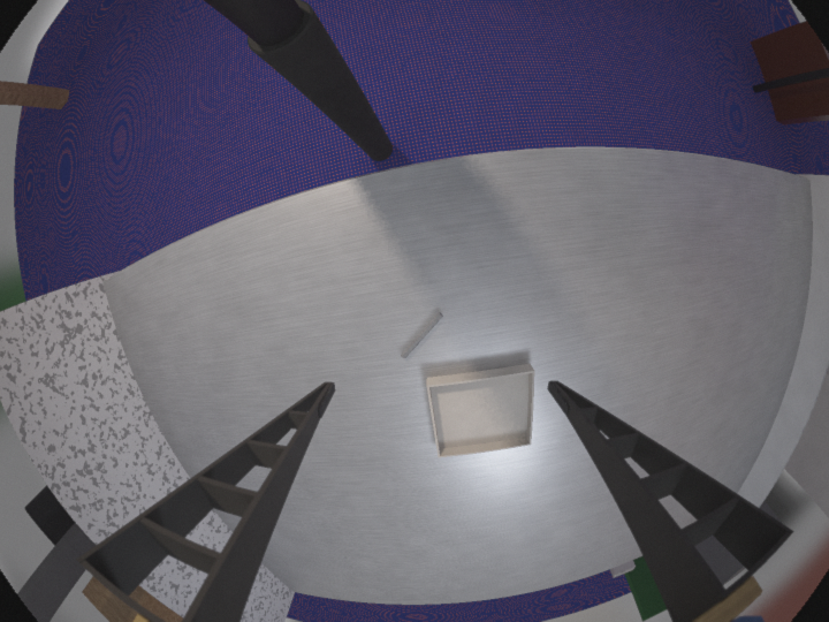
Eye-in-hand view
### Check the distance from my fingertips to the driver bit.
Approximately 8.1 inches.

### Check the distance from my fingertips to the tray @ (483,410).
Approximately 10.3 inches.

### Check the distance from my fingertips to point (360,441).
Approximately 12.4 inches.

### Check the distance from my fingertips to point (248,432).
Approximately 16.7 inches.

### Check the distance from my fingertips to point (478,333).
Approximately 8.5 inches.

